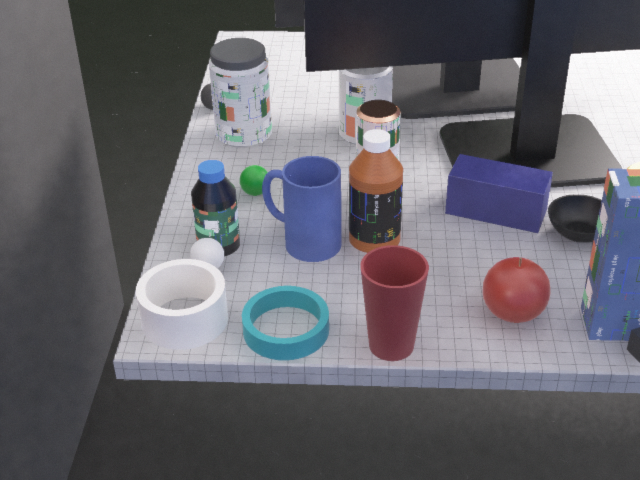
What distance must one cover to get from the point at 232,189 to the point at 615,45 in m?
0.528

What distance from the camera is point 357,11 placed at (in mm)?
1161

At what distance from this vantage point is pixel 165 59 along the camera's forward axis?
2986 millimetres

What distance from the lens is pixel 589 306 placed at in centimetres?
102.4

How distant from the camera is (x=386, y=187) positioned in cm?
109.4

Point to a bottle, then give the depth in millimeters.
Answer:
[375,194], 1098 millimeters

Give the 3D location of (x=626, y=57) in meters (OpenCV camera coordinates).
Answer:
(0.493, -0.294, 1.547)

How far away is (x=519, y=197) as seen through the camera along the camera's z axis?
115.6cm

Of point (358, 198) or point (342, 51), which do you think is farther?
point (342, 51)

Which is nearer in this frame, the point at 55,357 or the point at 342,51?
the point at 342,51

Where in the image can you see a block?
(498,193)

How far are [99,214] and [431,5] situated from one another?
924mm

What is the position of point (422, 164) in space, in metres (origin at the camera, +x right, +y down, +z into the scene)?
(0.139, -0.102, 1.305)

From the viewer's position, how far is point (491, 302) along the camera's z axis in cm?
102.5

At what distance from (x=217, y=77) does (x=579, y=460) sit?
3.118 ft

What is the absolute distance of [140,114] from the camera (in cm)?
271.5

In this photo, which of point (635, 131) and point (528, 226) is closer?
point (528, 226)

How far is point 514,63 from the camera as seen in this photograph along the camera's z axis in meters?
1.515

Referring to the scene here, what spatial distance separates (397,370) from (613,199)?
277 mm
